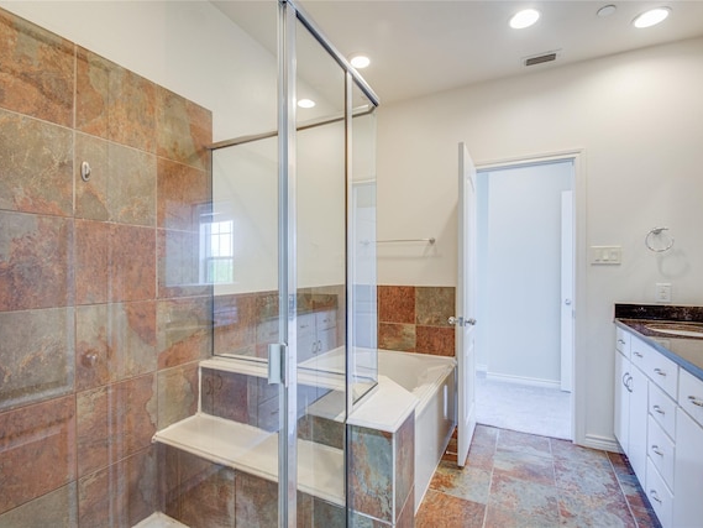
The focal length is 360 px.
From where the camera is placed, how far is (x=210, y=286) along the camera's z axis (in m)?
1.98

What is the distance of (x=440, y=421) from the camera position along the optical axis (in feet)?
7.79

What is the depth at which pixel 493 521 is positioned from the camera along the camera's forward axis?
182 cm

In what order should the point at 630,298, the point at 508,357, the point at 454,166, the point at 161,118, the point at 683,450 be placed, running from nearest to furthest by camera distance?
the point at 683,450 → the point at 161,118 → the point at 630,298 → the point at 454,166 → the point at 508,357

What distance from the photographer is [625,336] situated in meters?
2.28

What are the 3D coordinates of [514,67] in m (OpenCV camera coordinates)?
(1.16, -1.41, 2.63)

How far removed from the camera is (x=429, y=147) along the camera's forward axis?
3015 millimetres

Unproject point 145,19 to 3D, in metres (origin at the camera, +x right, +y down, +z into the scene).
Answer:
(-0.95, -1.12, 1.62)

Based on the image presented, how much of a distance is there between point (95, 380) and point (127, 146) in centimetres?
101

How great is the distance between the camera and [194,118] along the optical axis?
1.87 metres

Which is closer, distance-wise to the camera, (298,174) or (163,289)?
(298,174)

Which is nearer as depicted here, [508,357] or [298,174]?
[298,174]

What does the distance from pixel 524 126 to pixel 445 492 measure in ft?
8.27

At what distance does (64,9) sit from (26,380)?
1371mm

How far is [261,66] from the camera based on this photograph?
79.0 inches

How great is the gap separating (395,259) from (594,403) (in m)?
1.74

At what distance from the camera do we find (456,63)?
2.58m

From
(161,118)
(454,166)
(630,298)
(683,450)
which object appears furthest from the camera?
(454,166)

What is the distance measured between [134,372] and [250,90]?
1.62 metres

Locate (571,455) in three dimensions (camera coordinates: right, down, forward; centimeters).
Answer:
(144, 126, 243)

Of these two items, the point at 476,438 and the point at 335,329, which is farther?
the point at 476,438

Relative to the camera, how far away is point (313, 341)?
163 cm

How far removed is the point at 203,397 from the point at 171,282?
0.65m
